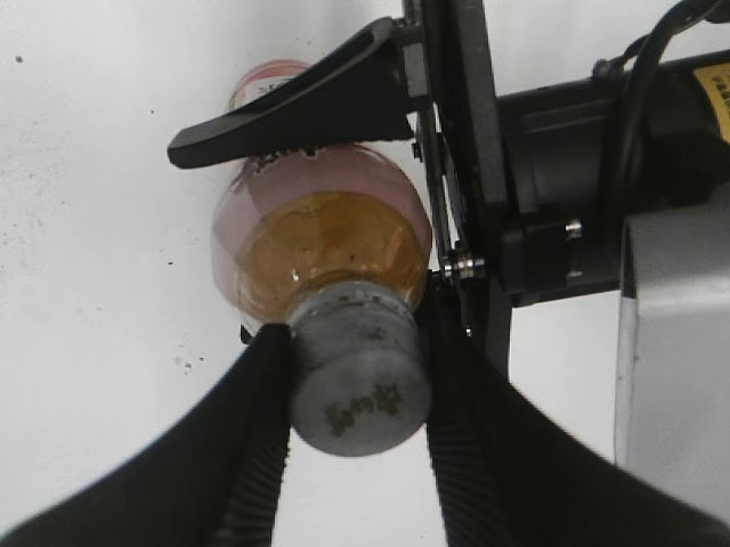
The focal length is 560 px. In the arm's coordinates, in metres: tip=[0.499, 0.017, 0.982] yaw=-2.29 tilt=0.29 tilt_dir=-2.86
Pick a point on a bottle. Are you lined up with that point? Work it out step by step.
Bottle: pixel (323, 228)
Where the gripper would land: (362, 369)
Offset right in the image ≈ -0.002 m
Offset up in the image ≈ 0.021 m
Image right, in the arm's axes = (cos(yaw), sin(yaw)) = (cos(-2.29), sin(-2.29)) = (-0.659, -0.752)
Image up, in the arm's axes = (-sin(yaw), cos(yaw)) = (0.752, -0.659)
Move = offset right × image right + offset up × image up = -0.002 × (-0.659, -0.752) + 0.021 × (0.752, -0.659) = (0.017, -0.012) m
Goal = tip + move = (0.499, 0.017) + (0.017, -0.012) = (0.516, 0.005) m
Distance to move = √(0.017² + (-0.012)²) = 0.021 m
Lined up (within 0.02 m)? 0.021 ≥ 0.02, so no
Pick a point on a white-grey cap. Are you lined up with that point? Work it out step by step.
White-grey cap: pixel (361, 399)
Where the gripper would land: (362, 369)
Offset right in the image ≈ -0.004 m
Offset up in the image ≈ 0.007 m (measured in the arm's xy plane; from this camera angle, the point appears below the landing spot)
Image right, in the arm's axes = (cos(yaw), sin(yaw)) = (cos(-2.29), sin(-2.29)) = (-0.659, -0.752)
Image up, in the arm's axes = (-sin(yaw), cos(yaw)) = (0.752, -0.659)
Move = offset right × image right + offset up × image up = -0.004 × (-0.659, -0.752) + 0.007 × (0.752, -0.659) = (0.008, -0.002) m
Goal = tip + move = (0.499, 0.017) + (0.008, -0.002) = (0.507, 0.015) m
Distance to move = √(0.008² + (-0.002)²) = 0.008 m
Lined up (within 0.02 m)? 0.008 < 0.02, so yes
